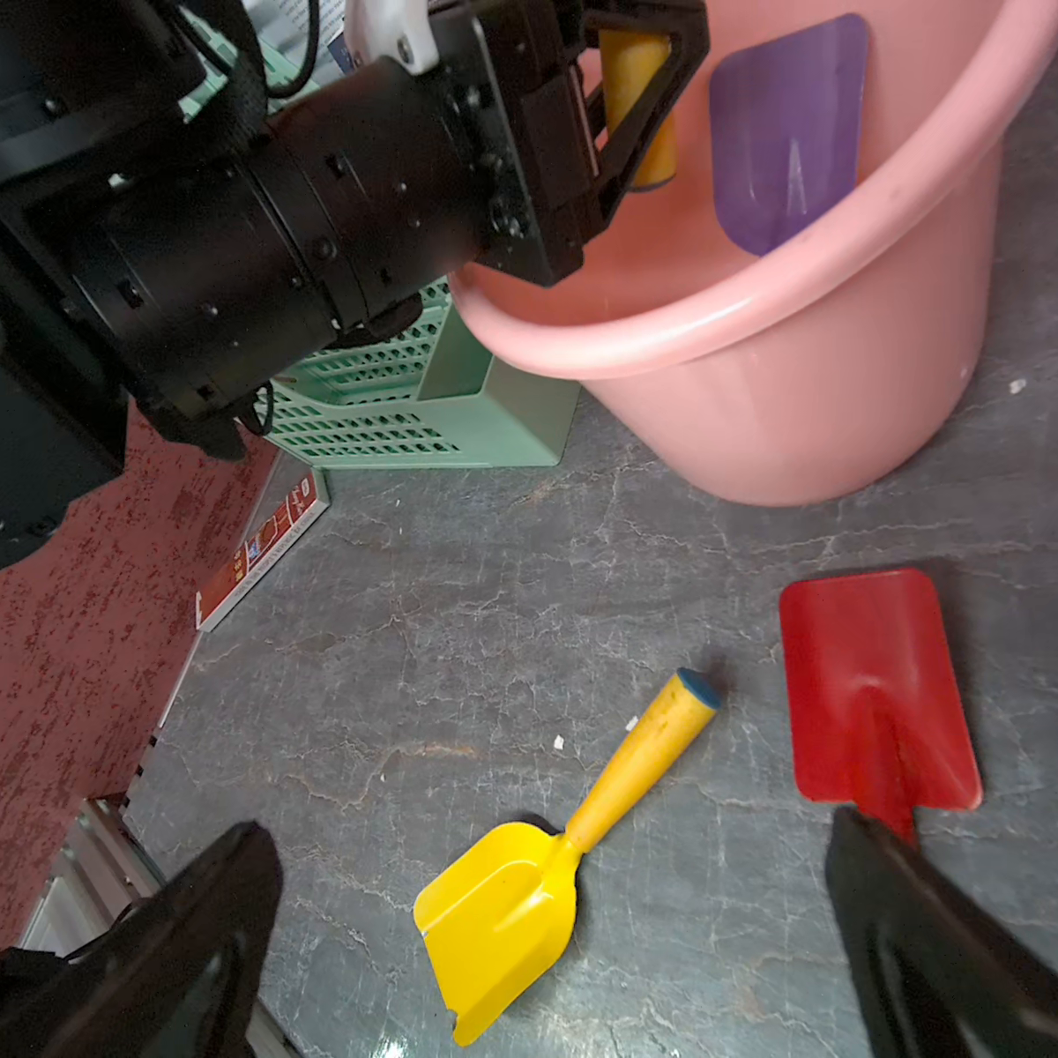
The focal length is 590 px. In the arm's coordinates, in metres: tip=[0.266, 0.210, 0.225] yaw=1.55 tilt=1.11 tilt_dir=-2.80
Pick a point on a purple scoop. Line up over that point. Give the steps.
Purple scoop: pixel (787, 85)
Spot straight below the gripper: (843, 882)
Gap right in the image ≈ 0.069 m (as if seen from straight overhead; perspective puts the point's pixel left of the landing spot)
Gap up in the image ≈ 0.283 m
Image right, in the arm's axes = (cos(yaw), sin(yaw)) = (cos(1.55), sin(1.55)) = (0.021, 1.000)
Image up, in the arm's axes = (-sin(yaw), cos(yaw)) = (-1.000, 0.021)
Move = gap right * image right + gap up * image up = 0.069 * (0.021, 1.000) + 0.283 * (-1.000, 0.021) = (-0.282, 0.075) m
New position = tip + move = (0.266, 0.210) + (-0.282, 0.075) = (-0.016, 0.285) m
Distance to move = sqrt((-0.282)^2 + 0.075^2) = 0.292 m
Lined up before the move (within 0.02 m)? 0.292 >= 0.02, so no
